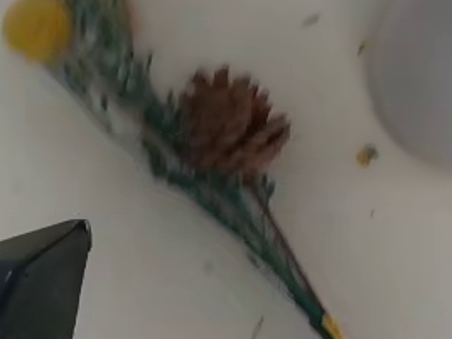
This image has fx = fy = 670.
Q: Need depth of the pine cone at (228,120) from the camera. Roughly is fine.
A: It's roughly 23 centimetres from the lens.
Q: how wide would u say the pine cone at (228,120) is
Roughly is fine.
A: That'd be about 4 centimetres.
